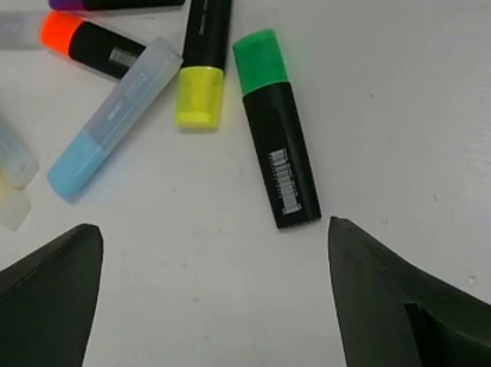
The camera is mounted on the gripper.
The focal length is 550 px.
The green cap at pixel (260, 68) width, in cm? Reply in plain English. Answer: The span of the green cap at pixel (260, 68) from edge to edge is 2.4 cm.
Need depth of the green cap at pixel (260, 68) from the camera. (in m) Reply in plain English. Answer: The estimated depth of the green cap at pixel (260, 68) from the camera is 0.287 m.
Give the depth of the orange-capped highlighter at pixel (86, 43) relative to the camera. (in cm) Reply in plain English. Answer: Along the camera's viewing axis, the orange-capped highlighter at pixel (86, 43) is 34.9 cm out.
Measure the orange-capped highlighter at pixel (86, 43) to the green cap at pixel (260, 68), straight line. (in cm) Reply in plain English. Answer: As the crow flies, the orange-capped highlighter at pixel (86, 43) to the green cap at pixel (260, 68) is 12.7 cm.
